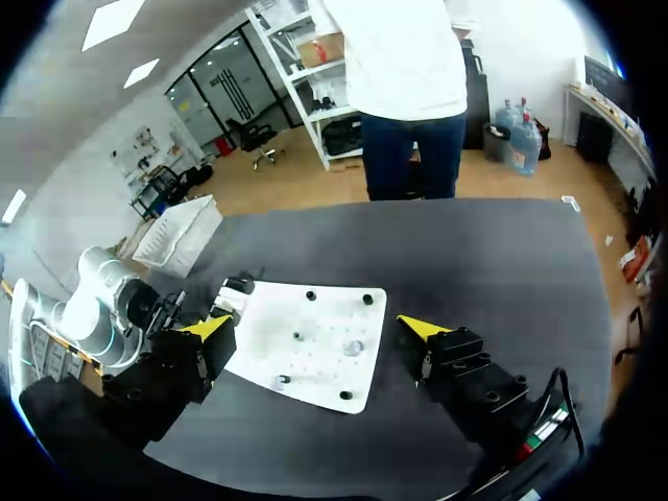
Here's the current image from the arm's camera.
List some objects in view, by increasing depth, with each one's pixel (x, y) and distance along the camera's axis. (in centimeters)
1. white plastic board: [317, 346], 25.4 cm
2. white plastic basket: [174, 242], 65.7 cm
3. white metal shelf: [338, 111], 160.0 cm
4. black office chair: [253, 138], 246.0 cm

